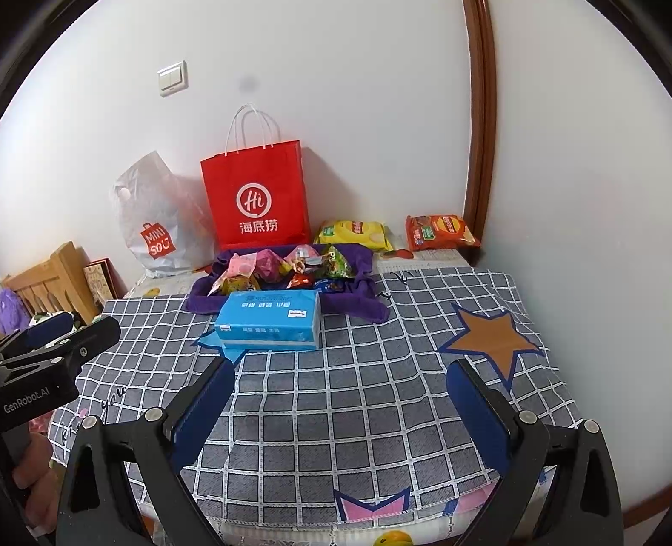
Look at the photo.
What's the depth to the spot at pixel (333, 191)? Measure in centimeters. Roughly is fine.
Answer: approx. 67 cm
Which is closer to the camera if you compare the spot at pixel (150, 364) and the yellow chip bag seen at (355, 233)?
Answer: the spot at pixel (150, 364)
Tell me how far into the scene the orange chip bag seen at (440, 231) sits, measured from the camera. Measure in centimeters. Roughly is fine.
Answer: approx. 64 cm
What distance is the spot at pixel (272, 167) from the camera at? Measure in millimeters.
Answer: approx. 525 mm
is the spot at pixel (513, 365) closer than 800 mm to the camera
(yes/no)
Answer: yes
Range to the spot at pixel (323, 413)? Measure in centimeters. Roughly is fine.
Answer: approx. 28 cm
